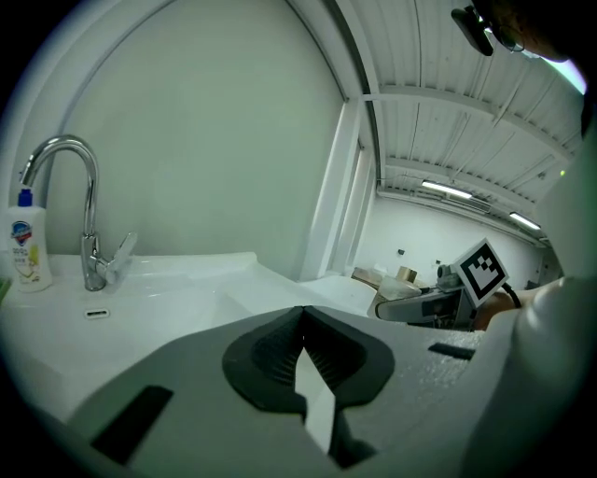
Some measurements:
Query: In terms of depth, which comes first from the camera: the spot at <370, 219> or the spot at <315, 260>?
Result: The spot at <315, 260>.
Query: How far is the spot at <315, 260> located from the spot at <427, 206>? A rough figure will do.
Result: 4.2 m.
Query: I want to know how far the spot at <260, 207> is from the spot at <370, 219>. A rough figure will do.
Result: 4.0 m.
